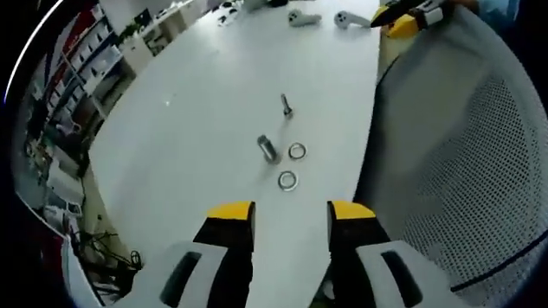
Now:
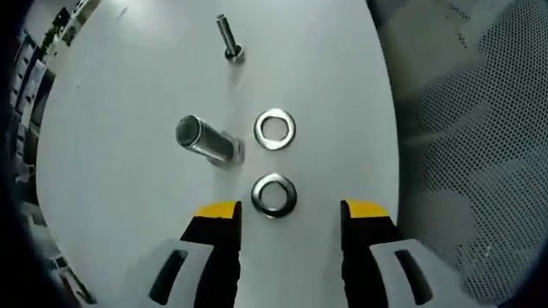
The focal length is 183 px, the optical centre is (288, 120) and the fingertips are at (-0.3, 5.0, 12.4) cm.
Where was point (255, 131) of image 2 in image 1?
[289, 149]
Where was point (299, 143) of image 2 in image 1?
[309, 159]
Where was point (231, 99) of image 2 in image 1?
[280, 133]
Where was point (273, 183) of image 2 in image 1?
[290, 175]
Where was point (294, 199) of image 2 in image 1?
[297, 183]
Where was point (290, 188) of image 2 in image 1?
[297, 178]
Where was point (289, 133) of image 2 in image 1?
[305, 154]
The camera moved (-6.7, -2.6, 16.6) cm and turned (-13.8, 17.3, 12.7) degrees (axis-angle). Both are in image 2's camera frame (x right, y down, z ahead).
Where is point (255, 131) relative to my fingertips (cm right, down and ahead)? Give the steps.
Same point in image 1: (289, 149)
Lens distortion: small
Corrected for the turn = (289, 149) rotated by (13.8, -17.3, -12.7) degrees = (234, 110)
Parallax in x = 234 − 255 = -21 px
Pixels from centre = 234 − 288 = -54 px
Depth = (focal length × move right − pixels from centre × move ahead) ÷ parallax = (183 × (-6.7) − (-54) × 16.6) ÷ (-21) = (-1226.1 − (-896.4)) ÷ (-21) = -329.7 ÷ (-21) = 15.7 cm
Right of the camera = (x − centre x) × depth ÷ focal length = (255 − 288) × 15.7 ÷ 183 = -2.8 cm
Down from the camera = (y − centre y) × depth ÷ focal length = (131 − 120) × 15.7 ÷ 183 = 0.9 cm
From the fingertips = (right, down, depth) − fingertips = (-2.8, 0.9, 15.7) − (-0.3, 5.0, 12.4) = (-2.5, -4.1, 3.3) cm
Between the fingers? no
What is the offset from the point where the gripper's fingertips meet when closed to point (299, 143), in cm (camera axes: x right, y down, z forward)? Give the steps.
Same point in image 1: (309, 159)
Lens distortion: small
Corrected for the turn = (309, 159) rotated by (13.8, -17.3, -12.7) degrees = (257, 115)
Parallax in x = 257 − 299 = -42 px
Pixels from centre = 257 − 288 = -31 px
Depth = (focal length × move right − pixels from centre × move ahead) ÷ parallax = (183 × (-6.7) − (-31) × 16.6) ÷ (-42) = (-1226.1 − (-514.6)) ÷ (-42) = -711.5 ÷ (-42) = 16.9 cm
Right of the camera = (x − centre x) × depth ÷ focal length = (299 − 288) × 16.9 ÷ 183 = 1.0 cm
Down from the camera = (y − centre y) × depth ÷ focal length = (143 − 120) × 16.9 ÷ 183 = 2.1 cm
From the fingertips = (right, down, depth) − fingertips = (1.0, 2.1, 16.9) − (-0.3, 5.0, 12.4) = (1.3, -2.9, 4.5) cm
Between the fingers? no
